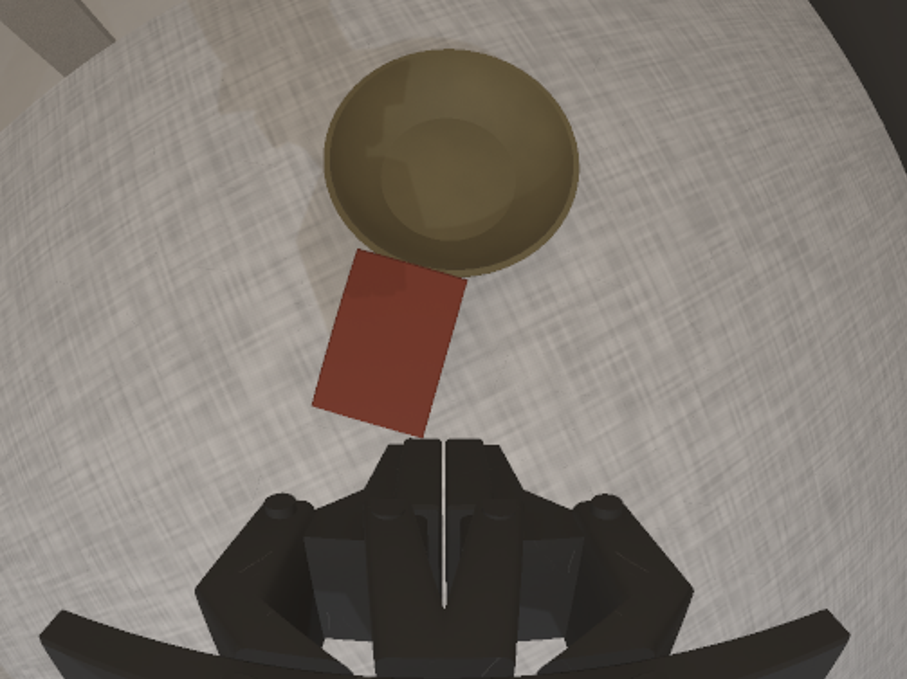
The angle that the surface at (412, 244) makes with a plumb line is 46°.
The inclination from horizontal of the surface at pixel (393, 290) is 0°.
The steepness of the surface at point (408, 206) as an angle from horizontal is 0°.
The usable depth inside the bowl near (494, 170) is 34 mm.
